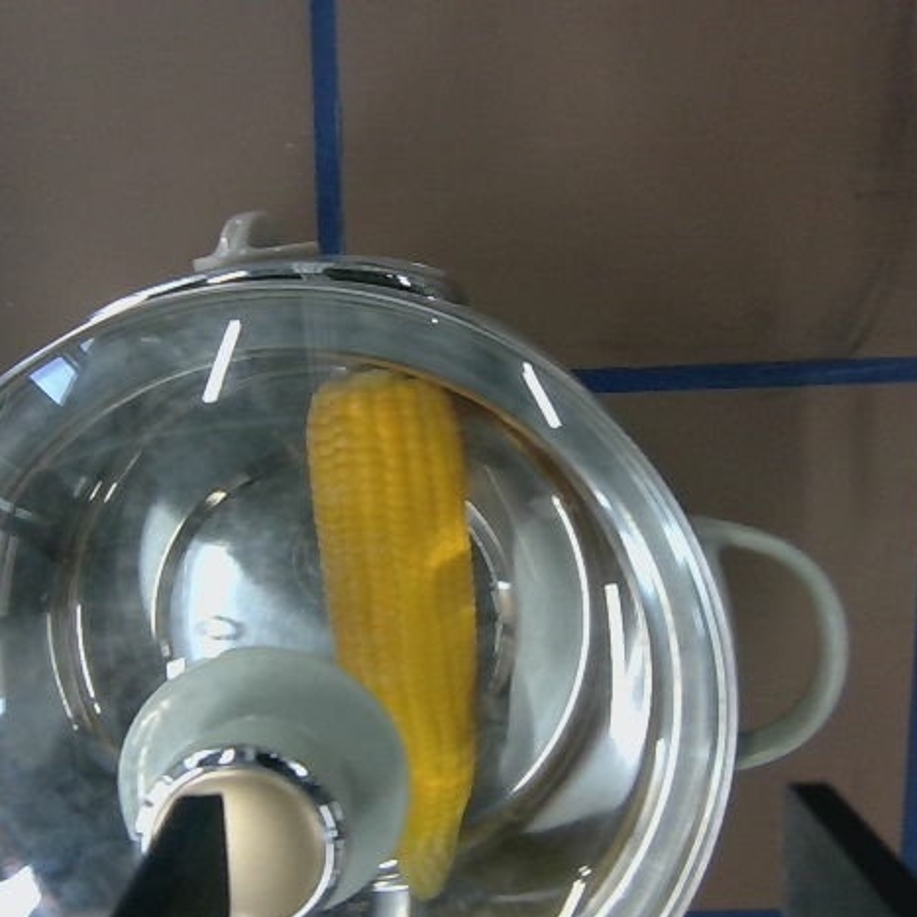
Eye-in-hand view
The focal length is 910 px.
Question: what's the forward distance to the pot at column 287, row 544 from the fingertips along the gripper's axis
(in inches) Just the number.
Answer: 6.9

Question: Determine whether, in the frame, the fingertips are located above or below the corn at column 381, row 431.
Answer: below

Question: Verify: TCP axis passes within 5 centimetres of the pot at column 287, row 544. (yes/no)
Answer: no

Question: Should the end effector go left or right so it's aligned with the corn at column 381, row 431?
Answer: left

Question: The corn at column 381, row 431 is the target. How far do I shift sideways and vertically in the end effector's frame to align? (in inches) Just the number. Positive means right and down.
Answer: [-1.0, -2.4]

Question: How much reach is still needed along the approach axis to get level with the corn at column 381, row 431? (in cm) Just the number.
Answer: 12.0

